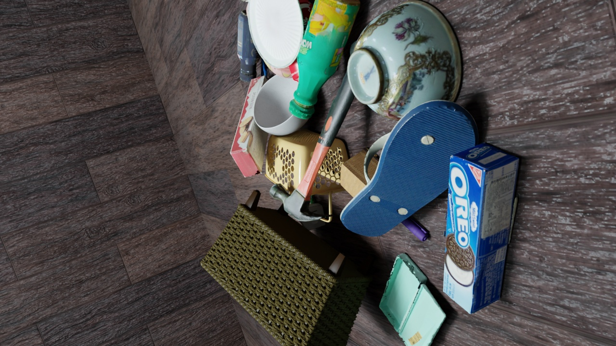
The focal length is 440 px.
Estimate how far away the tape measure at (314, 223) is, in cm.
104.7
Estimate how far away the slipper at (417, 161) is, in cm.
63.6
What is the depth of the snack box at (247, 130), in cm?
97.1
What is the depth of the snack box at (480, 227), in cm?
57.0
